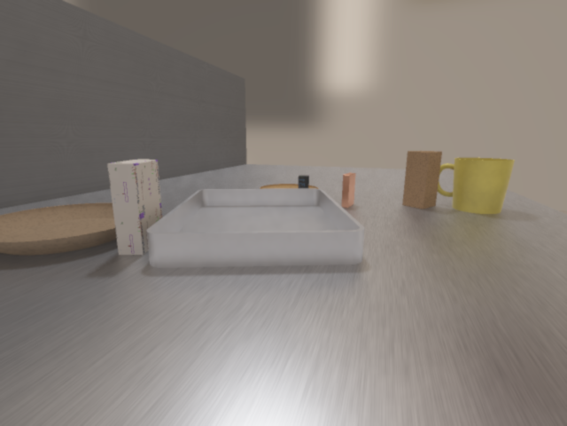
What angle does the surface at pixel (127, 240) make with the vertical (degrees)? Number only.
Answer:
0
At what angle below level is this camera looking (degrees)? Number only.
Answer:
13
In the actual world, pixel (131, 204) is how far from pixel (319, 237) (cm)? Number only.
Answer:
20
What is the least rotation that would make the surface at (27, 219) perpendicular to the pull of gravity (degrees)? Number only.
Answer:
41
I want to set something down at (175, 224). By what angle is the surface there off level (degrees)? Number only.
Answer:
90
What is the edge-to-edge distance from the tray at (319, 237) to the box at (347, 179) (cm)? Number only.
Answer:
4
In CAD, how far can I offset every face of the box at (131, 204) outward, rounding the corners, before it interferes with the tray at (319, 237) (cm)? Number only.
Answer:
1
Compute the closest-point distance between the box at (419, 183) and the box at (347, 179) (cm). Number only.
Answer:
10
